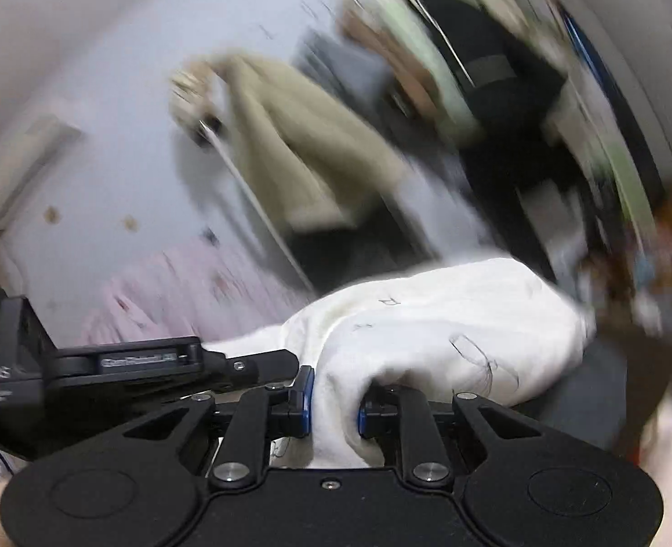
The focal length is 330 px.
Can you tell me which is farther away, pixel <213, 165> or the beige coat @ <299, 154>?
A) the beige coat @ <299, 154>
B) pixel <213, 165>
B)
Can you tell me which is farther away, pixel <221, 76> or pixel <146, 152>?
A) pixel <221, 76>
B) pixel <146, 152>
B)
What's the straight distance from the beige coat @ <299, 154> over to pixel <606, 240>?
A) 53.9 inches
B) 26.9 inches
A)
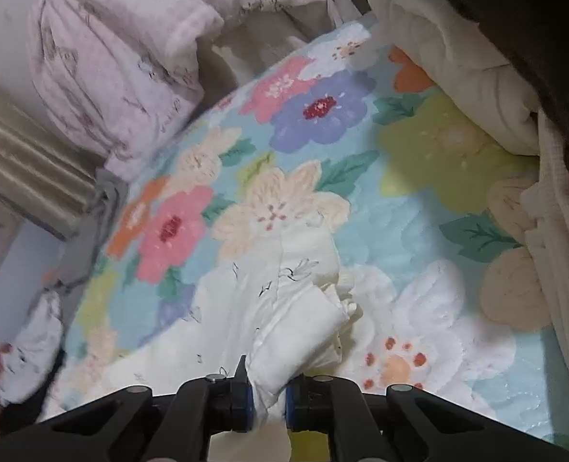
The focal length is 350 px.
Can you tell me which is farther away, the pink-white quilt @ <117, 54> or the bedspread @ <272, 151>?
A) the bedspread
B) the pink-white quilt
B)
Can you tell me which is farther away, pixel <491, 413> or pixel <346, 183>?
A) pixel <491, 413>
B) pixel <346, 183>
B)
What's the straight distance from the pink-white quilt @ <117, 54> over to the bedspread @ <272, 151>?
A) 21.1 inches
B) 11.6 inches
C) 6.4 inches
A)
